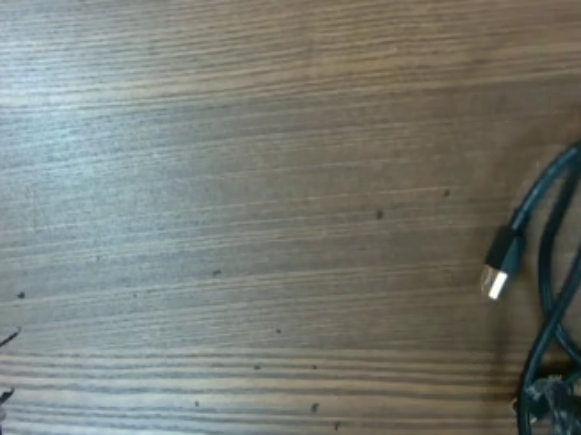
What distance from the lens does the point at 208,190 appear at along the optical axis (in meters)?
0.275

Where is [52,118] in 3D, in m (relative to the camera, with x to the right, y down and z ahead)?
(-0.117, -0.049, 0.281)

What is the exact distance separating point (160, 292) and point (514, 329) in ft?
0.548

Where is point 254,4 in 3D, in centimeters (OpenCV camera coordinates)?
(-1.7, -9.9, 26.8)

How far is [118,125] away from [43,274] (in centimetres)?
8.4

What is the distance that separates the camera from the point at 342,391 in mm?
275

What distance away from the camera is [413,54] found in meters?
0.261

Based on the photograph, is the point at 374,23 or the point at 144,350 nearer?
the point at 374,23

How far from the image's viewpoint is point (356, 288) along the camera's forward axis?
271mm

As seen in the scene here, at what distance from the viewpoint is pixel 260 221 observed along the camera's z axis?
274 mm

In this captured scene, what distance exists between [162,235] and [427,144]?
0.132 meters

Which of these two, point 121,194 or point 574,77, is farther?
point 121,194

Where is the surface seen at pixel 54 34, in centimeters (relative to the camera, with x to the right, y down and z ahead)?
(-11.6, -8.9, 27.9)

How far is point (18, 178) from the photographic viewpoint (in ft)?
0.936

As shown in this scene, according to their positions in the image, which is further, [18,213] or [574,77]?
[18,213]

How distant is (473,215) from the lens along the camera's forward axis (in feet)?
0.862

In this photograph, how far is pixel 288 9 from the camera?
26.6 cm

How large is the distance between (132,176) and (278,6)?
0.106 metres

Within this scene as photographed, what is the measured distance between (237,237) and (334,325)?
0.062 meters

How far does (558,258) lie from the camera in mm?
260

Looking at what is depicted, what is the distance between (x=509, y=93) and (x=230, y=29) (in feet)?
0.428
